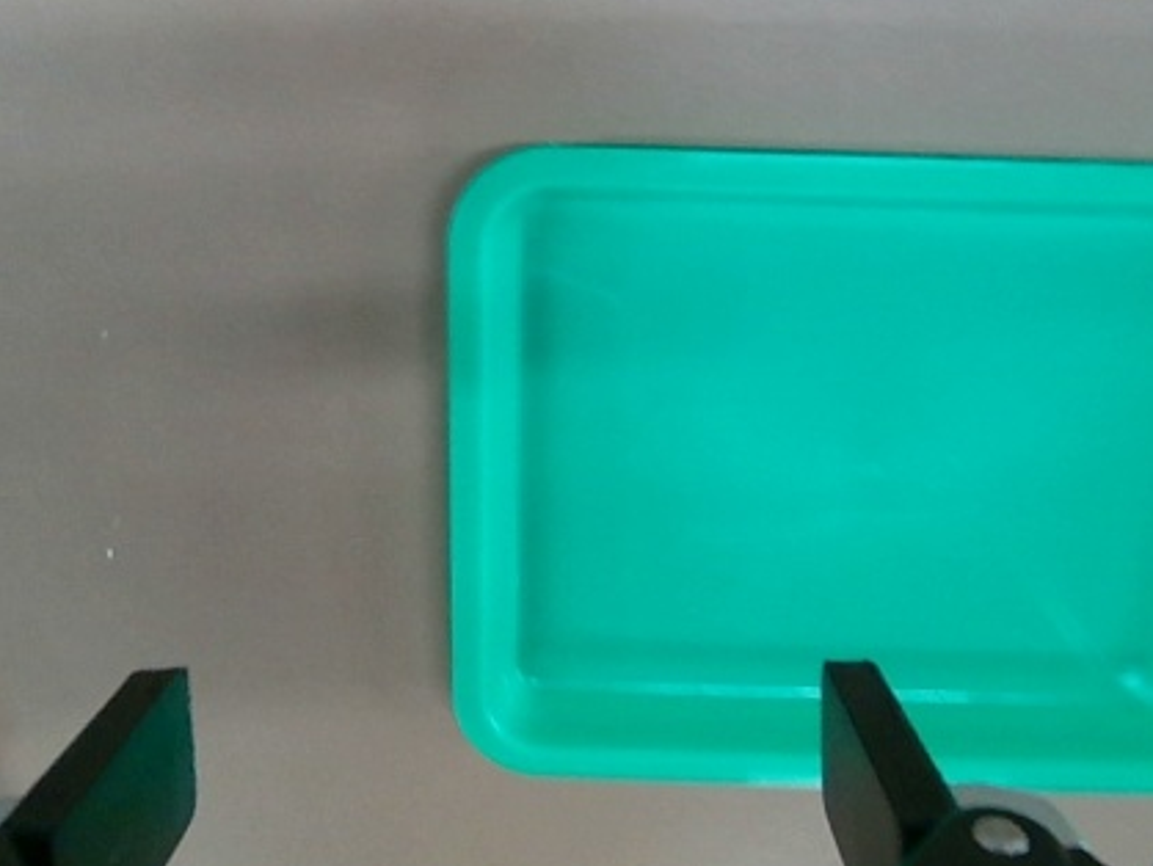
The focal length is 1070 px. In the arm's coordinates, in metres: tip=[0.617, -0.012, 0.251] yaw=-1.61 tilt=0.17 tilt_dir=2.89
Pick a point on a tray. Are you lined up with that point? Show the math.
Tray: pixel (986, 428)
Where the gripper would land: (565, 266)
Offset right in the image ≈ 0.167 m
Offset up in the image ≈ -0.069 m
Image right, in the arm's axes = (cos(yaw), sin(yaw)) = (cos(-1.61), sin(-1.61)) = (-0.039, -0.999)
Image up, in the arm's axes = (-sin(yaw), cos(yaw)) = (0.999, -0.039)
Move = offset right × image right + offset up × image up = 0.167 × (-0.039, -0.999) + (-0.069) × (0.999, -0.039) = (-0.075, -0.164) m
Target = tip + move = (0.617, -0.012) + (-0.075, -0.164) = (0.542, -0.176) m
Distance to move = √((-0.075)² + (-0.164)²) = 0.180 m
Lined up (within 0.02 m)? 0.180 ≥ 0.02, so no
